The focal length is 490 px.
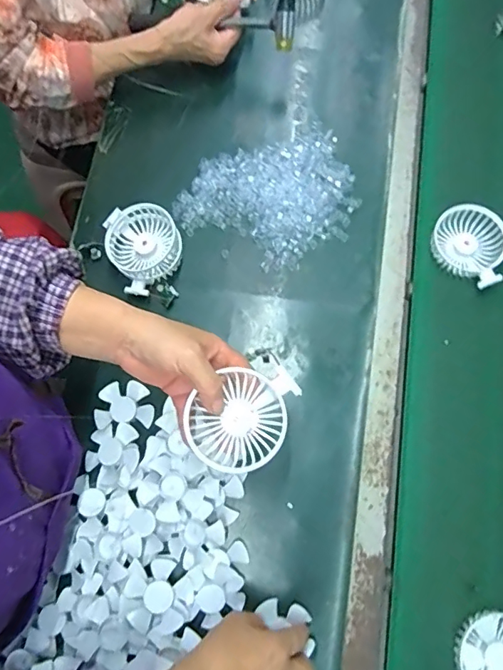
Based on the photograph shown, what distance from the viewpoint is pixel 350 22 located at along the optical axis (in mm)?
769

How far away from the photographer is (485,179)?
2.547ft

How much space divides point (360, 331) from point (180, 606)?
379mm

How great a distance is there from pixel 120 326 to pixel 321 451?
0.957ft

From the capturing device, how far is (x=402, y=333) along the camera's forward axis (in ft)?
2.052

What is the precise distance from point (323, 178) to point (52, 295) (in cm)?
41.8

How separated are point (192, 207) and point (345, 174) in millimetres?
212

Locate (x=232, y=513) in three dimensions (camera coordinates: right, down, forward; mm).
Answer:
(-22, 206, 553)

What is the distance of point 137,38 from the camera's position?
65.9 centimetres

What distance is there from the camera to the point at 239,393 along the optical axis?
0.449 meters

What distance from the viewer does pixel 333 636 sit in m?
0.517

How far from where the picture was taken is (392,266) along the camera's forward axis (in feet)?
2.090

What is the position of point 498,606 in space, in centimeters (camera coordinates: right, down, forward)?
(27.0, 29.7, 53.1)

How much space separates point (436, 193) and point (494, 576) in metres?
0.564

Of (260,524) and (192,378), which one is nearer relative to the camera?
(192,378)

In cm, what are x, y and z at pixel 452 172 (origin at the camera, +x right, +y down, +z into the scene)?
(32.1, -25.9, 80.6)

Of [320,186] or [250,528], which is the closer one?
[250,528]

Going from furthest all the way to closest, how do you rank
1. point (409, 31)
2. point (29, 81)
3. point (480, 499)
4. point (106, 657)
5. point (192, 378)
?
1. point (409, 31)
2. point (29, 81)
3. point (480, 499)
4. point (106, 657)
5. point (192, 378)

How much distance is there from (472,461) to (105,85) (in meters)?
0.772

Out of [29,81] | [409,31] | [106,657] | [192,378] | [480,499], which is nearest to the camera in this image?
[192,378]

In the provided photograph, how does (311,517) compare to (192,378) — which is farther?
(311,517)

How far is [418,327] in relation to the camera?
63.3 cm

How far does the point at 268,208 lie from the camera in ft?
2.159
